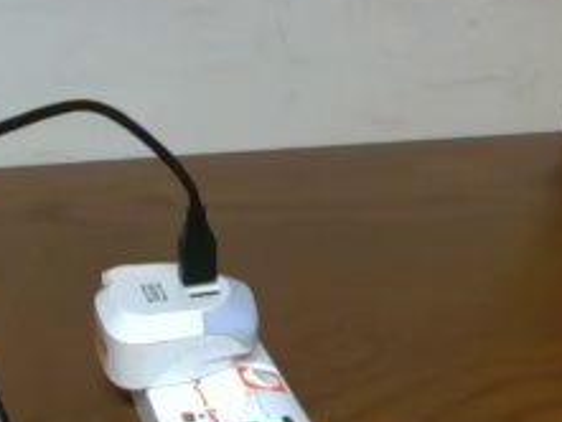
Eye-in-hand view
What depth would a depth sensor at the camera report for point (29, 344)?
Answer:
40.1 centimetres
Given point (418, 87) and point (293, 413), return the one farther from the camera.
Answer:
Point (418, 87)
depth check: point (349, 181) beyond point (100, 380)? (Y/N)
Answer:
Y
